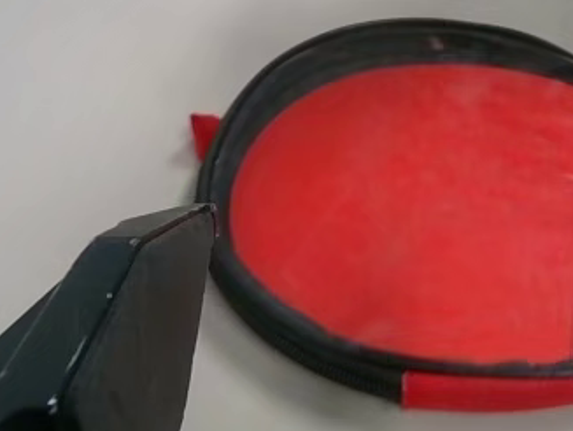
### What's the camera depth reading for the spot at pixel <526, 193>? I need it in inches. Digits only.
9.5

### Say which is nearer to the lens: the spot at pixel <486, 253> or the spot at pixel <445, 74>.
spot at pixel <486, 253>

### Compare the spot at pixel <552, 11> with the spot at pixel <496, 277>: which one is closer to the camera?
spot at pixel <496, 277>

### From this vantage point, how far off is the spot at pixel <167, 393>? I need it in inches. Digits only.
3.4

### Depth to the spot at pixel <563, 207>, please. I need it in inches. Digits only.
9.3

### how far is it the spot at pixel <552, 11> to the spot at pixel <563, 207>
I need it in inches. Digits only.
4.7

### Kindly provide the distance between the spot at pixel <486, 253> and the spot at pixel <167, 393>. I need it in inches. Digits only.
6.6

